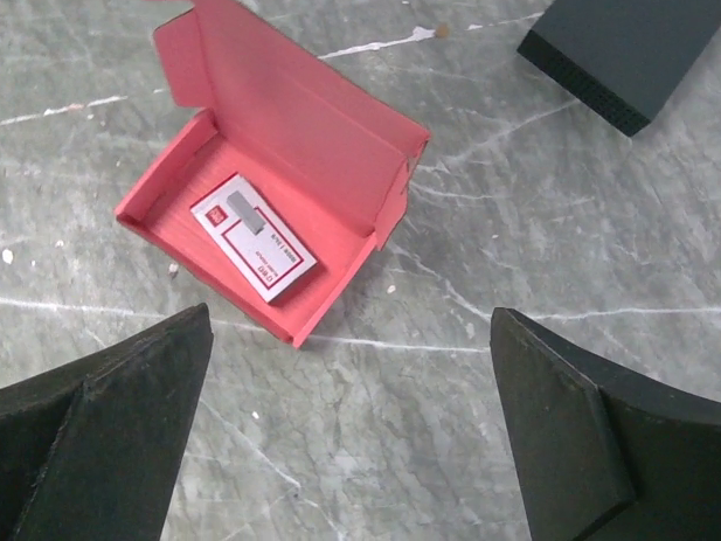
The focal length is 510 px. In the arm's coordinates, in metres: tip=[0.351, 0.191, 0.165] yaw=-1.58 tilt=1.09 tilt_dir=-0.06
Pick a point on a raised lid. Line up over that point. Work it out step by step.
Raised lid: at (275, 110)
Spot straight below the gripper: (334, 346)
Gap right in the image ~ -0.034 m
Gap up in the image ~ 0.113 m
Image right, in the arm's axes = (cos(yaw), sin(yaw)) = (cos(-1.58), sin(-1.58)) = (-0.009, -1.000)
Image up, in the arm's axes = (-sin(yaw), cos(yaw)) = (1.000, -0.009)
Move = gap right * image right + gap up * image up = -0.034 * (-0.009, -1.000) + 0.113 * (1.000, -0.009) = (0.113, 0.033) m
New position = tip + move = (0.351, 0.191) + (0.113, 0.033) = (0.464, 0.224) m
Length of the move = sqrt(0.113**2 + 0.033**2) = 0.118 m
Lined up to begin with (within 0.02 m)? 0.118 >= 0.02, so no
